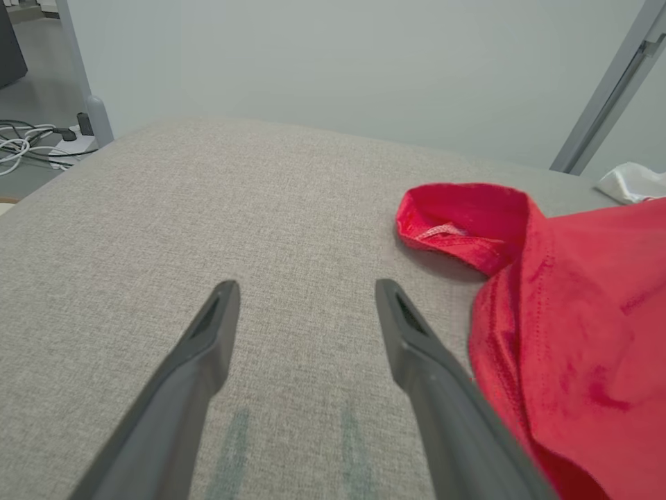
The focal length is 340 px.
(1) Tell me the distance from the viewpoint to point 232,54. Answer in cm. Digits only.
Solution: 60.2
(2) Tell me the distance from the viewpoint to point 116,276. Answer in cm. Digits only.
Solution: 19.2
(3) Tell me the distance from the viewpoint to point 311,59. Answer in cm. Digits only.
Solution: 59.3
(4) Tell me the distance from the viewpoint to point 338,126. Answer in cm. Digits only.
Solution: 66.5
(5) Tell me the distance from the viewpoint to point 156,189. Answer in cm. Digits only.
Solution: 26.3
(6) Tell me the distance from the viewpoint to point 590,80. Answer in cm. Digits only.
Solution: 56.5
